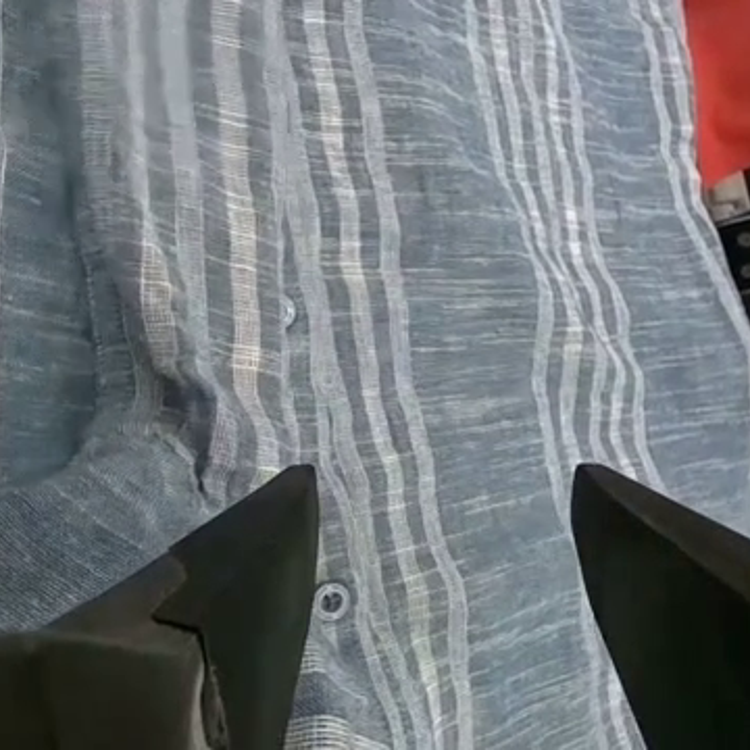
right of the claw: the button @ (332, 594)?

no

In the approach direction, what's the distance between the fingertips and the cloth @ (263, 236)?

Something like 0.130 metres.

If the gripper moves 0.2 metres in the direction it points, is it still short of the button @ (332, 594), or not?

no

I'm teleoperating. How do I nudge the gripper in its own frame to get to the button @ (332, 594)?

The gripper should go 0.028 metres to the left, 0.090 metres down and 0.093 metres forward.

